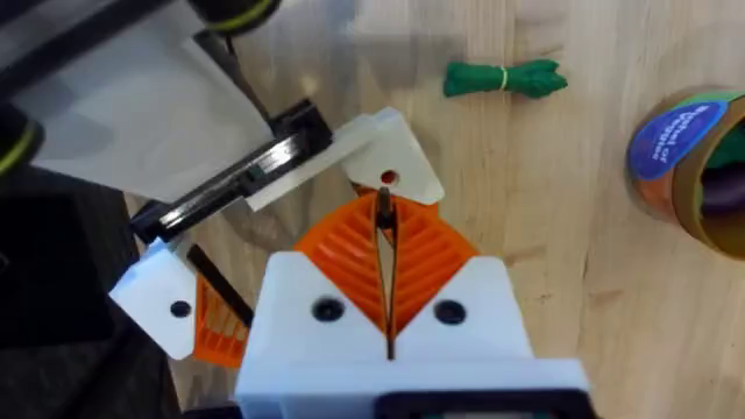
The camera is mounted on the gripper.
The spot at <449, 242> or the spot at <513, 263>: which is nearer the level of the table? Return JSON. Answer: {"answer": "spot at <513, 263>"}
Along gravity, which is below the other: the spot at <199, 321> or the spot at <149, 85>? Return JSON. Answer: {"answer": "spot at <199, 321>"}
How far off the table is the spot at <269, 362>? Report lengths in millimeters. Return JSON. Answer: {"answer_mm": 307}
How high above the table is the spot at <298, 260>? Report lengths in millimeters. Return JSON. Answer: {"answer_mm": 273}
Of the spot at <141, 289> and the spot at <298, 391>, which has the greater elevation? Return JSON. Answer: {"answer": "spot at <298, 391>"}
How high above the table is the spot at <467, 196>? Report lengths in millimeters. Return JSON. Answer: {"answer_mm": 0}
